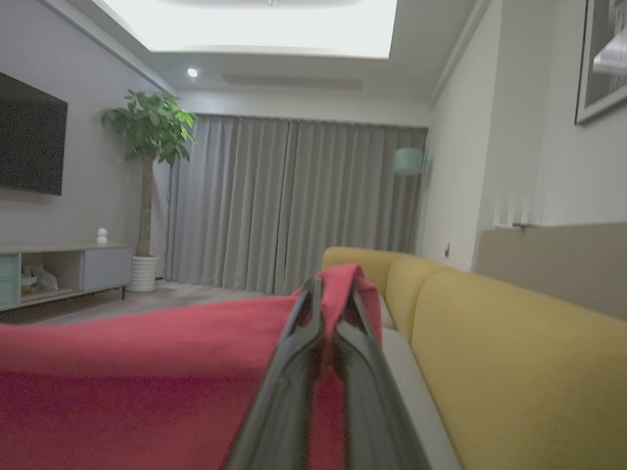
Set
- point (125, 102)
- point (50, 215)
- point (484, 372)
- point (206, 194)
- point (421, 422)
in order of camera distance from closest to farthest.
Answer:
point (484, 372)
point (421, 422)
point (50, 215)
point (125, 102)
point (206, 194)

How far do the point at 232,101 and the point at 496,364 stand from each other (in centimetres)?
393.7

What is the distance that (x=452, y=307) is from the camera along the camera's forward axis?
0.99 meters

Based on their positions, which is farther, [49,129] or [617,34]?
[49,129]

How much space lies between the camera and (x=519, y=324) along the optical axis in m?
0.61

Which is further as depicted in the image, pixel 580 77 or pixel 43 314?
pixel 43 314

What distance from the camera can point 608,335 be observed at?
1.543 feet

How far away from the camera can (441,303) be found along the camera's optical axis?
1.11 m

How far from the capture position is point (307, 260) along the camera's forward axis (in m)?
3.71

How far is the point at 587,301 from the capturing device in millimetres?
789

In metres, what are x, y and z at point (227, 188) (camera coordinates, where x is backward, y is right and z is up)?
(-3.875, -1.006, 0.535)

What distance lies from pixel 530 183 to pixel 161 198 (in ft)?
12.06

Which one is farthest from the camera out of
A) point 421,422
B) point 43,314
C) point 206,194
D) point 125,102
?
point 206,194

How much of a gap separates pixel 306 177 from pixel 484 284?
2.94m

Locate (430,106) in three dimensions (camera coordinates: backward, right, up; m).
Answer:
(-3.525, 1.258, 1.380)

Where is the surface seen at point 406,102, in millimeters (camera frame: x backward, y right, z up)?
(-3575, 1015, 1435)

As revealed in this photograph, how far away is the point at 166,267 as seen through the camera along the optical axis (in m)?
3.94

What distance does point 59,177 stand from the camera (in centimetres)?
248.8

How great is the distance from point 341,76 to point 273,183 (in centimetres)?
132.2

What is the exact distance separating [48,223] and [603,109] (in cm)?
341.3

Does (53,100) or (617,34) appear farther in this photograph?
(53,100)

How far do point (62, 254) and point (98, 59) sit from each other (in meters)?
1.72

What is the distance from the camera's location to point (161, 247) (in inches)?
153.15
